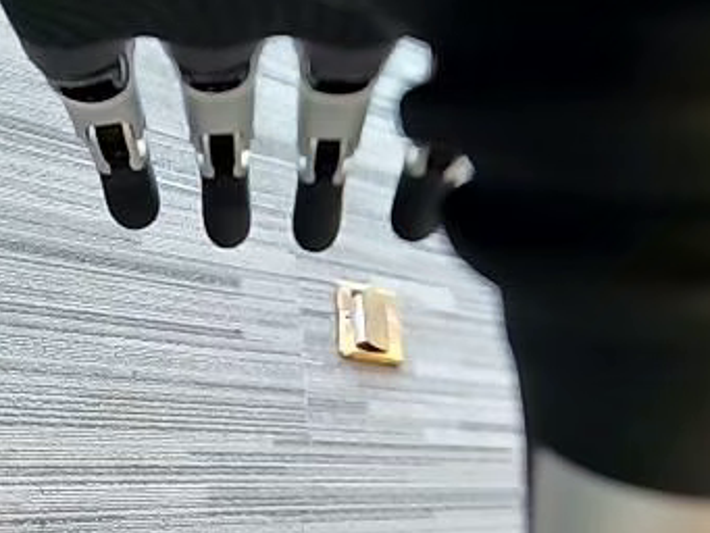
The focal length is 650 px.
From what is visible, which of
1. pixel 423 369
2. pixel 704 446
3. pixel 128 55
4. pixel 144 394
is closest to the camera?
pixel 704 446

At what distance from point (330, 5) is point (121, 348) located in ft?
2.056

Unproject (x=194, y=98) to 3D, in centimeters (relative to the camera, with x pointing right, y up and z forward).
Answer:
(-3.6, 3.7, 14.8)

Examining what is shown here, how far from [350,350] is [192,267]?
0.732 ft

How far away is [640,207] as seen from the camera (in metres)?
0.052

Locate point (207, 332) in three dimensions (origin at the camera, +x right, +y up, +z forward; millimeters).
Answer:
(-164, -73, 710)

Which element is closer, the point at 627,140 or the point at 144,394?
the point at 627,140

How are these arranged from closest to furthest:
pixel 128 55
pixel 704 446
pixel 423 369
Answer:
pixel 704 446
pixel 128 55
pixel 423 369

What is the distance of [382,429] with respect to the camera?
80.4cm

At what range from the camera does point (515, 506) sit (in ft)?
2.953

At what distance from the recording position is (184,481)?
2.097 feet

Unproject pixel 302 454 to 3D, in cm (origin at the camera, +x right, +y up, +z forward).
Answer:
(-6.0, -21.7, 72.7)

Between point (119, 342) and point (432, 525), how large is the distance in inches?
17.66

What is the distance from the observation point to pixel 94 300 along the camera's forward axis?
0.650 metres

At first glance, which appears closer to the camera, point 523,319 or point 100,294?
point 523,319

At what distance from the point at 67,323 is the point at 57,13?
1.953 ft

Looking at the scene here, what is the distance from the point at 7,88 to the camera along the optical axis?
67.7 centimetres

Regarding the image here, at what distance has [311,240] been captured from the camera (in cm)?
19.1

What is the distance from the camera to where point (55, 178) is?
0.671 metres

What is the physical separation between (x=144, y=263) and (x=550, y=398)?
681 mm

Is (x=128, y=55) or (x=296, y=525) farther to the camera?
(x=296, y=525)

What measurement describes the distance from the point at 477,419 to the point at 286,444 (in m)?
0.315

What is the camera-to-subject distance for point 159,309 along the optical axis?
68.6cm
